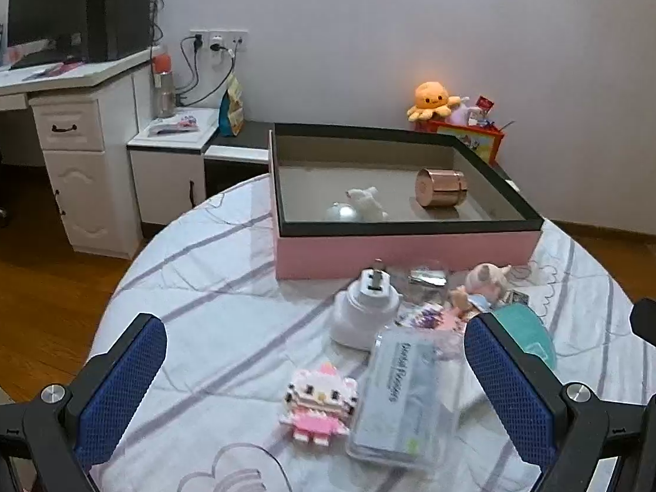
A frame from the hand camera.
Operator: First claim: the white figurine at (368,202) is not nearer the camera than the pink block cat at (319,404). Second claim: the pink block cat at (319,404) is not nearer the camera than the white figurine at (368,202). Which is accurate, the second claim or the first claim?
Robot: the first claim
Operator: If the items were listed from top to bottom as they appear in the image, would the pink block cat at (319,404) come before the copper cylinder at (440,188)?
Robot: no
Operator: After a top-bottom mirror of this image, would the copper cylinder at (440,188) sit in the right or left half?
Robot: right
Operator: After rotating the photo 90 degrees clockwise, is the copper cylinder at (440,188) lower or higher than the pink block cat at (319,404)?
Robot: lower
Operator: Assuming identical actual sizes, which would cover fewer pixels: the white figurine at (368,202) or the pink block cat at (319,404)?
Robot: the white figurine
